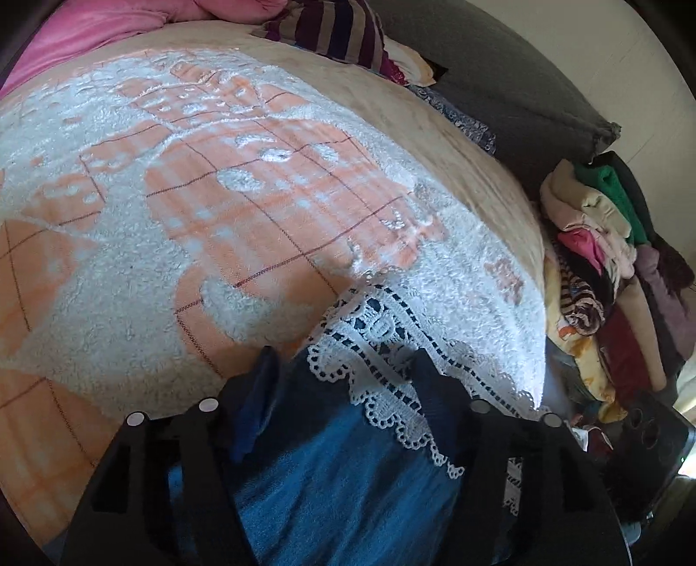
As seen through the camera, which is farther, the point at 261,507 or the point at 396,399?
the point at 396,399

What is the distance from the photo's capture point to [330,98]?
0.31 metres

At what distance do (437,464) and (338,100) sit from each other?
0.42 metres

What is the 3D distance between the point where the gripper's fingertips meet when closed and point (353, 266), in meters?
0.06

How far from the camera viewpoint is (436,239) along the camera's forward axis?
22.4 centimetres

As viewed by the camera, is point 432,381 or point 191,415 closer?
point 191,415

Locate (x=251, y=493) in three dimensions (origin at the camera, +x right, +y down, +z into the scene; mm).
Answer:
(-33, 72, 68)

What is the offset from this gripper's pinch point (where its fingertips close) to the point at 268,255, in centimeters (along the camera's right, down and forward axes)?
(-4.1, -5.1, 0.6)

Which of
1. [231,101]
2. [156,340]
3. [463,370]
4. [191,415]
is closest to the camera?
[191,415]

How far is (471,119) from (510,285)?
0.91 meters

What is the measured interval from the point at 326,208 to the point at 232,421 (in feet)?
0.47

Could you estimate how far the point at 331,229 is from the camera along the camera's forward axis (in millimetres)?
166

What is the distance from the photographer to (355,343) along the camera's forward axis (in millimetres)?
108

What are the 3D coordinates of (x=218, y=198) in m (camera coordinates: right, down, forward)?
(-0.075, -0.052, 0.139)

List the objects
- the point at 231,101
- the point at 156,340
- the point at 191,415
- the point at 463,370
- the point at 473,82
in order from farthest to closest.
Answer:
the point at 473,82 > the point at 231,101 > the point at 463,370 > the point at 156,340 > the point at 191,415

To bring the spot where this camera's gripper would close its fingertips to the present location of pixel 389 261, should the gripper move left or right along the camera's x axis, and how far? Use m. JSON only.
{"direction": "right", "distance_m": 0.029}

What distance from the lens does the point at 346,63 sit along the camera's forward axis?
0.58 metres

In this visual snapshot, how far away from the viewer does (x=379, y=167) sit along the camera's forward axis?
0.803 ft

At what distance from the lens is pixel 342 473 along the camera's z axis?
0.09 metres

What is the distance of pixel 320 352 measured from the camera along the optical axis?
0.10m

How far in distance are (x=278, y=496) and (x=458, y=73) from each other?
1.30 meters

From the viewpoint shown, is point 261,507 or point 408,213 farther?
point 408,213

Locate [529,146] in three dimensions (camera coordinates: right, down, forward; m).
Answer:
(0.756, -0.580, 0.797)

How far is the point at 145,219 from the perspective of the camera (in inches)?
4.33

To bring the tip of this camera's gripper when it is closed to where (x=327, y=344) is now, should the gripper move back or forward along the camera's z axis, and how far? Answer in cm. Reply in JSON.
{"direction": "back", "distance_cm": 2.8}

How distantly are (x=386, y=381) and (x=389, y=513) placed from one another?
0.06 m

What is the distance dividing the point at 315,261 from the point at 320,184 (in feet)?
0.23
